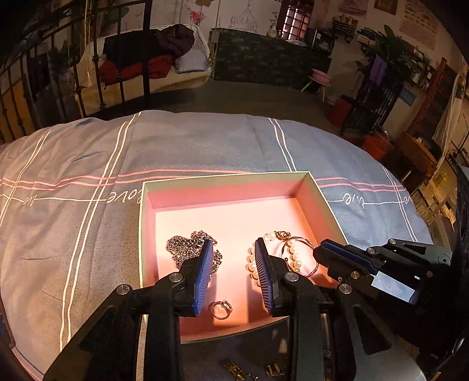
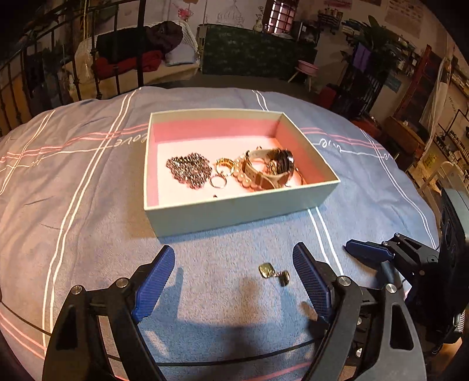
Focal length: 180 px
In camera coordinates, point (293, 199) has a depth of 17.6 cm.
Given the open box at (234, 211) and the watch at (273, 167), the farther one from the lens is the watch.
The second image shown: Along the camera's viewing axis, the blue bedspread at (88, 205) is 16.8 cm out.
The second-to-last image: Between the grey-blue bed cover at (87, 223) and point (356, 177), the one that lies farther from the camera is point (356, 177).
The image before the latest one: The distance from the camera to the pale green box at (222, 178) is 19.2 cm.
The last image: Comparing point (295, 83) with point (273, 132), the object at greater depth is point (295, 83).
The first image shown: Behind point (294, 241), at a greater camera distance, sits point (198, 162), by 5.9 cm.
